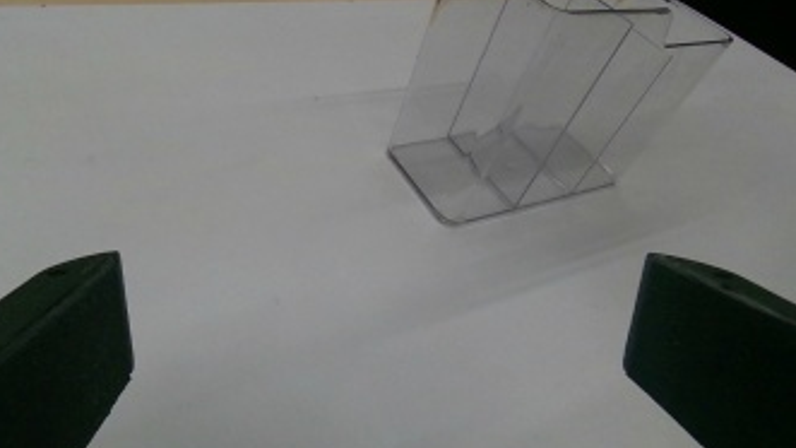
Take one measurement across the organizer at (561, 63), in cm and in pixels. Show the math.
Physical size: about 13.2 cm
Edges: (405, 101), (681, 101)
Size in the image = 681 - 405 = 276 px
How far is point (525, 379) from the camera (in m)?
0.20
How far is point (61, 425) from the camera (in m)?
0.07
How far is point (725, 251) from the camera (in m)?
0.28
